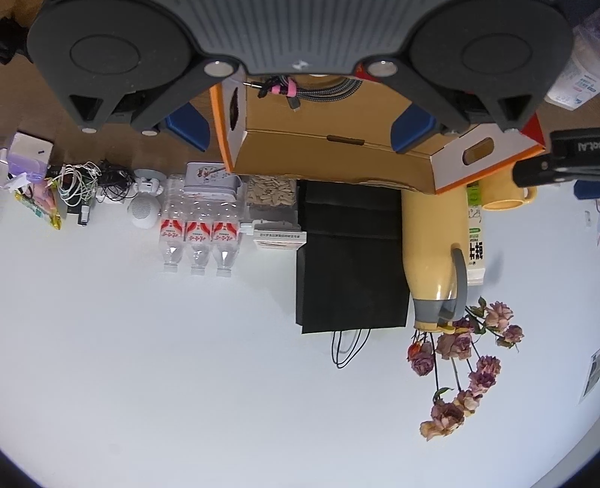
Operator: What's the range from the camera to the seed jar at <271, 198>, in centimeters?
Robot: 53.8
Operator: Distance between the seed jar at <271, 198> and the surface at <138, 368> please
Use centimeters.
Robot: 55.3
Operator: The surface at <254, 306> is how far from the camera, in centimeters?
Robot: 62.6
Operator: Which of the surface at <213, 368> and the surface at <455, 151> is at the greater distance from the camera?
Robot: surface at <213, 368>
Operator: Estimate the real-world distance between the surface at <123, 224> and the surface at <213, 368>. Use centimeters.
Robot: 42.1
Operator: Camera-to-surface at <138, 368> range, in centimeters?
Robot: 54.9
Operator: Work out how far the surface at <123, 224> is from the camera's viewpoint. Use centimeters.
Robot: 60.6
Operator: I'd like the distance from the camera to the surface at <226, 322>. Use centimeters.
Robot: 60.9
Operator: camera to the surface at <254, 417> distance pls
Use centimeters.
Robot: 57.2
